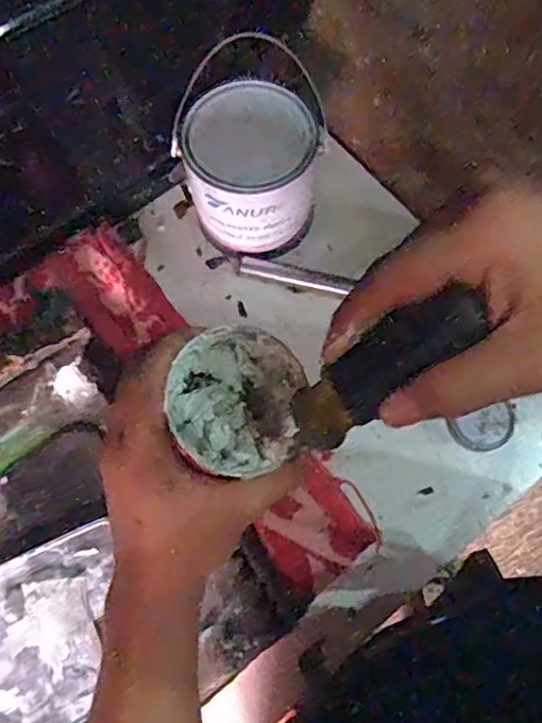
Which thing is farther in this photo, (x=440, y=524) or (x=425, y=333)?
(x=440, y=524)

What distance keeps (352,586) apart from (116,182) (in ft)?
1.77

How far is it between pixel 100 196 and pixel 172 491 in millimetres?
566

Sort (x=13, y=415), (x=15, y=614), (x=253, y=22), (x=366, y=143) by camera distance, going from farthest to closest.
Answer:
(x=366, y=143) > (x=253, y=22) > (x=13, y=415) > (x=15, y=614)

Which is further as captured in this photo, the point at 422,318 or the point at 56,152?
the point at 56,152

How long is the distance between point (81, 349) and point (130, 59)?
0.35m

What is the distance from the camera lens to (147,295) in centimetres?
75.3

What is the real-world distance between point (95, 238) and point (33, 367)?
18.5cm

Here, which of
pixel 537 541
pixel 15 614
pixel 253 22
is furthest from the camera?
pixel 537 541

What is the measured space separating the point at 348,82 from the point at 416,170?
0.441ft

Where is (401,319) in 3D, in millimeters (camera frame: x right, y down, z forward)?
(47, -15, 232)

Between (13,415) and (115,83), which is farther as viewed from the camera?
(115,83)

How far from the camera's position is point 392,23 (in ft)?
2.11

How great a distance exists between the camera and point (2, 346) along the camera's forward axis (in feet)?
2.50

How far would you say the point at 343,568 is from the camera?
2.227 ft

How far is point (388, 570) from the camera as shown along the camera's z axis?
681mm

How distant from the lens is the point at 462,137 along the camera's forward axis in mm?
669

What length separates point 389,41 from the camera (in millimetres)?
663

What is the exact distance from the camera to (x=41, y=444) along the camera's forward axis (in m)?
0.66

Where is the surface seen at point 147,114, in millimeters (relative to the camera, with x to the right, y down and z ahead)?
(-149, -298, 770)

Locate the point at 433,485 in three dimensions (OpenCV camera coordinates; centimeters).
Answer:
(17.6, 13.5, 70.6)

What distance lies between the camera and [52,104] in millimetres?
739

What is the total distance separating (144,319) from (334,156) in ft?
1.12
